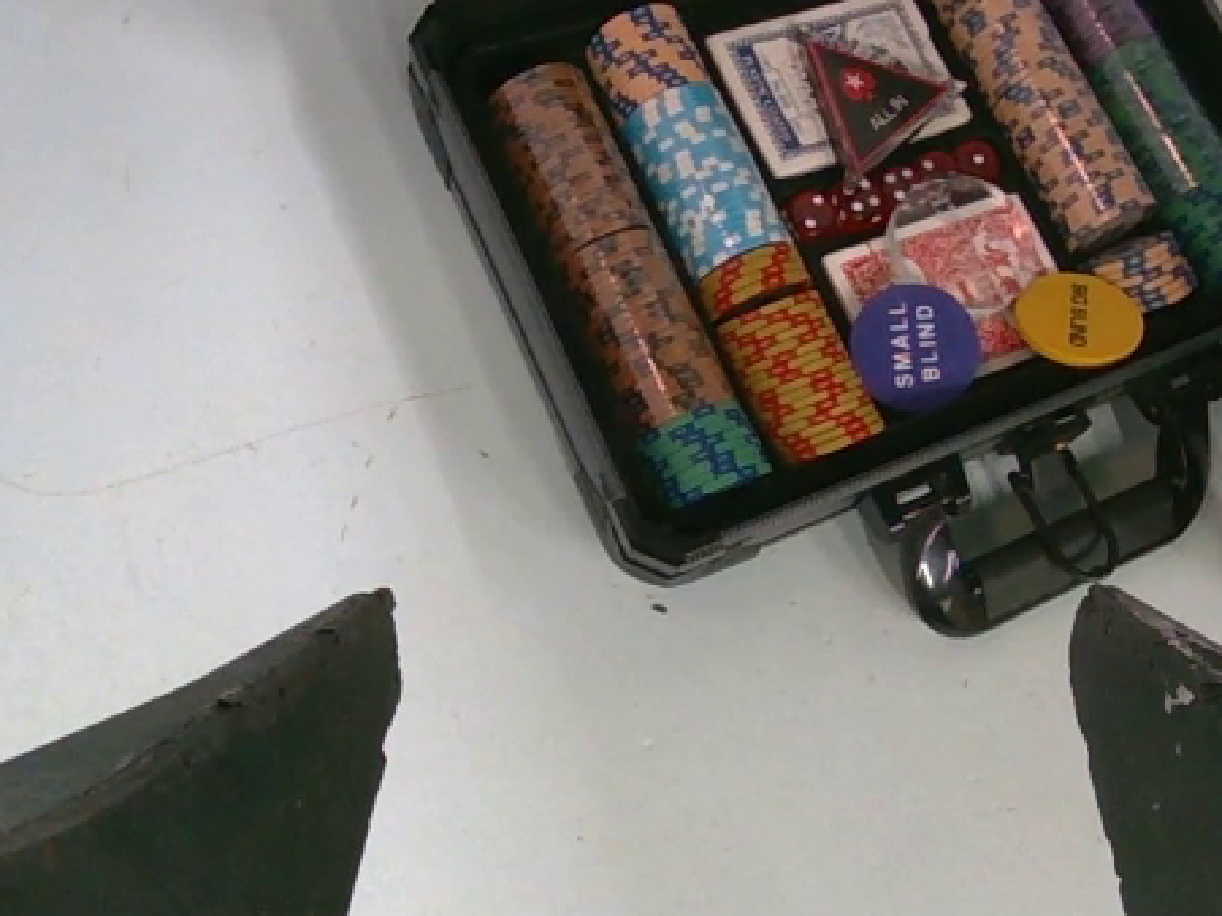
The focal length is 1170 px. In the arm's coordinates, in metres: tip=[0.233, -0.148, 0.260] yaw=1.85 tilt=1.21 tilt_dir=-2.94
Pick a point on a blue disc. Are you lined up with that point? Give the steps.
Blue disc: pixel (914, 342)
Going straight down, the gripper lands at: (574, 779)
Gap right in the image ≈ 0.111 m
Gap up in the image ≈ 0.152 m
Image right, in the arm's axes = (cos(yaw), sin(yaw)) = (cos(1.85), sin(1.85)) = (-0.276, 0.961)
Image up, in the arm's axes = (-sin(yaw), cos(yaw)) = (-0.961, -0.276)
Move = gap right × image right + gap up × image up = 0.111 × (-0.276, 0.961) + 0.152 × (-0.961, -0.276) = (-0.177, 0.065) m
Goal = tip + move = (0.233, -0.148) + (-0.177, 0.065) = (0.056, -0.083) m
Distance to move = √((-0.177)² + 0.065²) = 0.189 m
Lined up (within 0.02 m)? 0.189 ≥ 0.02, so no
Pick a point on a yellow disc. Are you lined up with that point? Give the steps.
Yellow disc: pixel (1082, 321)
Going straight down, the gripper lands at: (574, 779)
Gap right in the image ≈ 0.176 m
Gap up in the image ≈ 0.165 m
Image right, in the arm's axes = (cos(yaw), sin(yaw)) = (cos(1.85), sin(1.85)) = (-0.276, 0.961)
Image up, in the arm's axes = (-sin(yaw), cos(yaw)) = (-0.961, -0.276)
Move = gap right × image right + gap up × image up = 0.176 × (-0.276, 0.961) + 0.165 × (-0.961, -0.276) = (-0.207, 0.124) m
Goal = tip + move = (0.233, -0.148) + (-0.207, 0.124) = (0.026, -0.024) m
Distance to move = √((-0.207)² + 0.124²) = 0.241 m
Lined up (within 0.02 m)? 0.241 ≥ 0.02, so no
